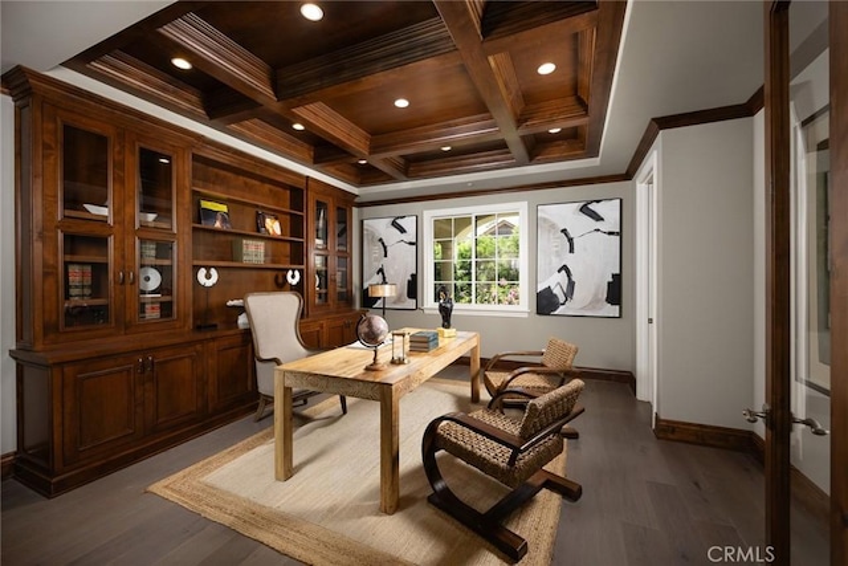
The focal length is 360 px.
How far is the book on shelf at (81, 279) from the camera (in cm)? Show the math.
Endpoints: (79, 264), (79, 298)
Actual size: about 22.7 cm
Size in the image = 298 - 264 = 34 px
Depth = focal length * actual size / size in the image = 360 * 22.7 / 34 = 240.4 cm
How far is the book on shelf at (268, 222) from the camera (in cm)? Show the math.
Endpoints: (256, 224), (281, 224)
Actual size: about 28.3 cm
Size in the image = 281 - 256 = 25 px
Depth = focal length * actual size / size in the image = 360 * 28.3 / 25 = 407.5 cm
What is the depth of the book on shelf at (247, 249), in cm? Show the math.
Endpoints: (233, 251), (265, 251)
Actual size: about 34.7 cm
Size in the image = 265 - 233 = 32 px
Depth = focal length * actual size / size in the image = 360 * 34.7 / 32 = 390.4 cm
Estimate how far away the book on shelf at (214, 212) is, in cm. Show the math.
Endpoints: (199, 214), (229, 214)
Actual size: about 29.0 cm
Size in the image = 229 - 199 = 30 px
Depth = focal length * actual size / size in the image = 360 * 29.0 / 30 = 348.0 cm
